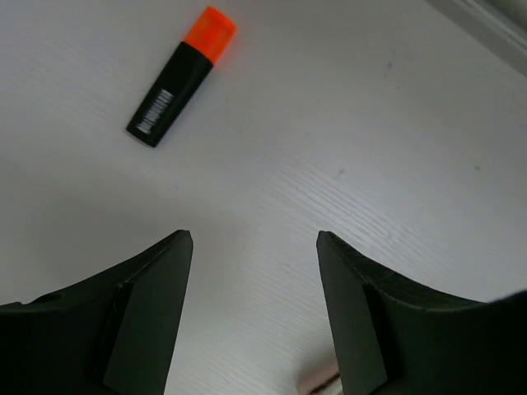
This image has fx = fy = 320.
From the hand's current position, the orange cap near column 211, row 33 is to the left.
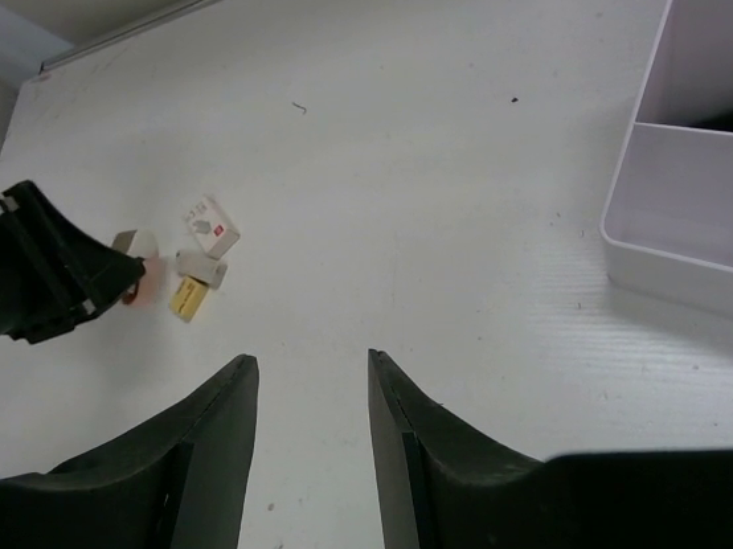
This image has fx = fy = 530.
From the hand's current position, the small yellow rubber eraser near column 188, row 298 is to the left.
